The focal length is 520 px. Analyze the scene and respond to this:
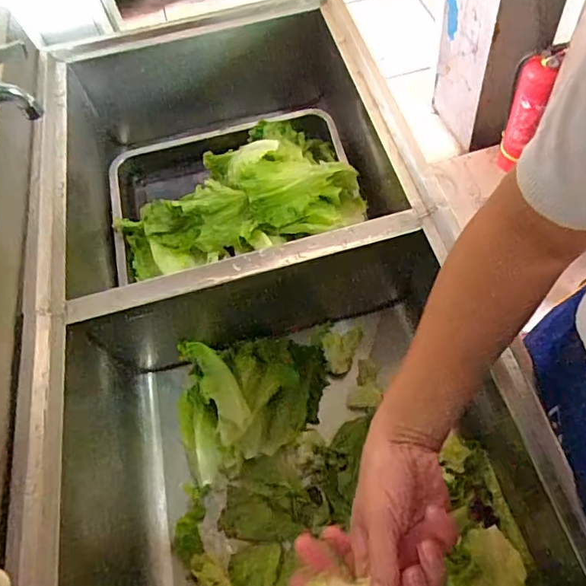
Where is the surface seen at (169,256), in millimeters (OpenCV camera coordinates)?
(-189, -57, 817)

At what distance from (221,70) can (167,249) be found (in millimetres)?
353

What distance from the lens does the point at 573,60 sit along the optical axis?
118.9 centimetres

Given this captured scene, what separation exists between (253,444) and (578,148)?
53.1 cm

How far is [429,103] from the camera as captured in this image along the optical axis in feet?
7.080

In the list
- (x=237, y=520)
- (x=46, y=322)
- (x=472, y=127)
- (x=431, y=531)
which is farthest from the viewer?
(x=472, y=127)

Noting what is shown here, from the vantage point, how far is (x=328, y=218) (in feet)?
2.495

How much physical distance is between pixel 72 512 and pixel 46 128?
0.510 m

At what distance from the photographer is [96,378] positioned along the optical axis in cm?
70.6

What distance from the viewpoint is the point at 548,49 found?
1351 mm

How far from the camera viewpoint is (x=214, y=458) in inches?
27.40

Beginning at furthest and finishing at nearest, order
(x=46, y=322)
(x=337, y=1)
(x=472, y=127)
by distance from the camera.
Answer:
(x=472, y=127), (x=337, y=1), (x=46, y=322)

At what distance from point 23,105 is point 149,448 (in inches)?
18.12

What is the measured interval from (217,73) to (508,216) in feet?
2.236

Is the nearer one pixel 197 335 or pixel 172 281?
pixel 172 281

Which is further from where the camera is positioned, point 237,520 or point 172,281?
point 237,520

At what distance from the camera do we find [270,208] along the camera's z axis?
0.757 meters

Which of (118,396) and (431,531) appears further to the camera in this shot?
(118,396)

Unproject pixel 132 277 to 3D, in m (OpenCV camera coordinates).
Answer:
(-0.253, -0.026, 0.845)

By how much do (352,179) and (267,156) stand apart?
13.9cm

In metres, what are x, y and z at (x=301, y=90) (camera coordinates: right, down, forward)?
(0.017, -0.400, 1.005)

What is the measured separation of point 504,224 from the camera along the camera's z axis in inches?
16.45

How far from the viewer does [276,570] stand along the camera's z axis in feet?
2.108
